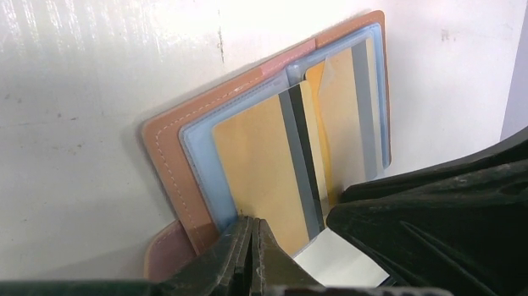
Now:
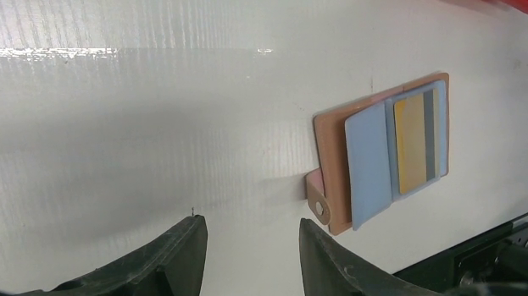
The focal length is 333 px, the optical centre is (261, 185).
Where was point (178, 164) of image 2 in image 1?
out of view
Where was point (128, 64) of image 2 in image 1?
out of view
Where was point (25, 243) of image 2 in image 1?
out of view
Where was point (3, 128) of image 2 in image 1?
out of view
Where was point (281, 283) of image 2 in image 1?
out of view
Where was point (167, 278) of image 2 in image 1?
on the gripper
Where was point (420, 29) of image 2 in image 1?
out of view
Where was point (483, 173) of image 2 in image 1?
hidden
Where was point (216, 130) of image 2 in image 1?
out of view
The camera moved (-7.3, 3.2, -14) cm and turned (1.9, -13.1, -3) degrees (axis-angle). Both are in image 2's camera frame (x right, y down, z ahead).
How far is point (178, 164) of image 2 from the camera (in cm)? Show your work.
In image 1: out of view, so can't triangulate
Estimated depth ≈ 20.5 cm
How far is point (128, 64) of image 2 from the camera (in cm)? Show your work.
In image 1: out of view, so can't triangulate
Estimated depth ≈ 17.8 cm
